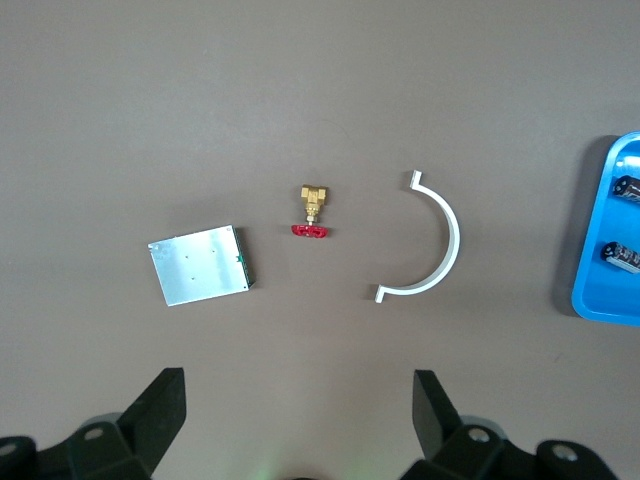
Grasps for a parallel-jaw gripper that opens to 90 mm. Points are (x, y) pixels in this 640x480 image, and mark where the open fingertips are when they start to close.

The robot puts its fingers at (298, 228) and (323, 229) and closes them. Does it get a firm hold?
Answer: No

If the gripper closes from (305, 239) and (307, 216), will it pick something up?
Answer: Yes

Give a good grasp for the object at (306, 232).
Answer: [[309, 240], [311, 216]]

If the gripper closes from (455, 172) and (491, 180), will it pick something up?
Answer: No

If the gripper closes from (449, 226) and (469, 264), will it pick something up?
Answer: No

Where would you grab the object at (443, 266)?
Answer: [[438, 249], [459, 255]]

